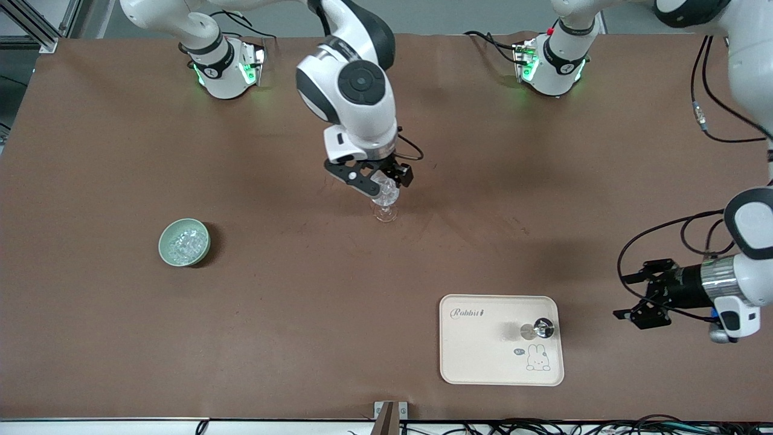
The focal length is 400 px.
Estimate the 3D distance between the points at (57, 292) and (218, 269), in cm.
43.5
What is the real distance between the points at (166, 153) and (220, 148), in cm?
16.7
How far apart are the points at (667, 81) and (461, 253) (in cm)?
90.9
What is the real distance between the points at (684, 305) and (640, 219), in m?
0.492
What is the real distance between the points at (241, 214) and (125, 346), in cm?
44.4
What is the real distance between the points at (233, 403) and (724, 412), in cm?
117.7
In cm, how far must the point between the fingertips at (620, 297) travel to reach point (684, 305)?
13.4
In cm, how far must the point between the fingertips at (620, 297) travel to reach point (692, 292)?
15.8
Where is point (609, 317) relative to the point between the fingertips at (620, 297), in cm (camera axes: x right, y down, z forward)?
8.9, 9.2, 20.0
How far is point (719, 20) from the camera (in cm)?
65.5
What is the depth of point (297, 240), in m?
1.126
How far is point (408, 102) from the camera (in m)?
1.263
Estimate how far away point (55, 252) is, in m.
1.121
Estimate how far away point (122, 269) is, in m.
1.104
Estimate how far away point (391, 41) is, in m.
0.632
